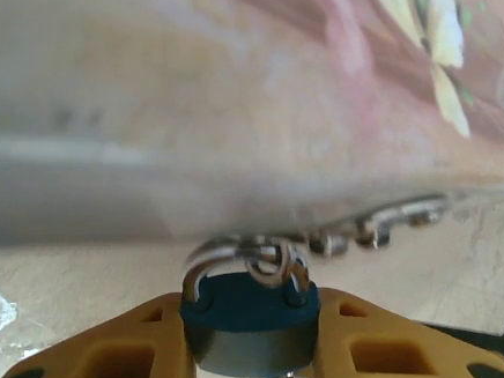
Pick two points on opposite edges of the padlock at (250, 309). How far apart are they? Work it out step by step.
Real size ≈ 2.5 cm
Edge pixels: (180, 309), (319, 309)
Size in the image = 319 − 180 = 139 px
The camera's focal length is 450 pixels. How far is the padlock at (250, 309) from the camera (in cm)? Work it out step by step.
Depth = focal length × real size ÷ size in the image = 450 × 2.5 ÷ 139 = 8.1 cm
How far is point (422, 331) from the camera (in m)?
0.072
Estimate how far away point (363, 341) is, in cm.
7.1
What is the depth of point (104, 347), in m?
0.071
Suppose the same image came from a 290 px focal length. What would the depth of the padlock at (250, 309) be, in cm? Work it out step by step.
Depth = focal length × real size ÷ size in the image = 290 × 2.5 ÷ 139 = 5.2 cm
